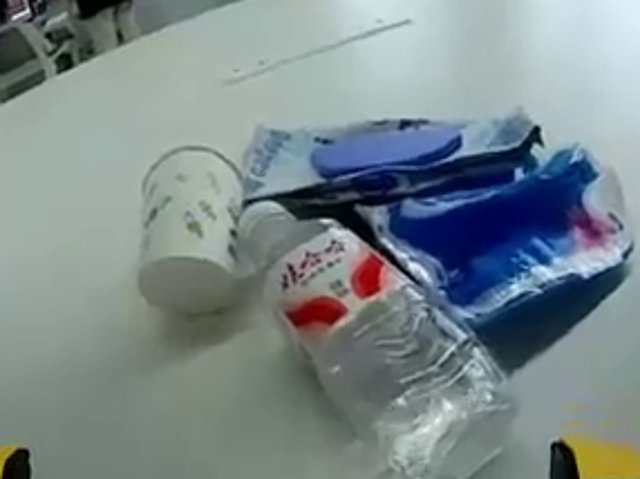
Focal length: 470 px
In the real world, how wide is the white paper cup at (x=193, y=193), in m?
To fit around the white paper cup at (x=193, y=193), the fingers should spread 0.048 metres.
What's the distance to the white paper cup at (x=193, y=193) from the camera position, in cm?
In camera coordinates, the white paper cup at (x=193, y=193) has a depth of 25.3 centimetres.
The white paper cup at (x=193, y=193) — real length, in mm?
The estimated length of the white paper cup at (x=193, y=193) is 97 millimetres.
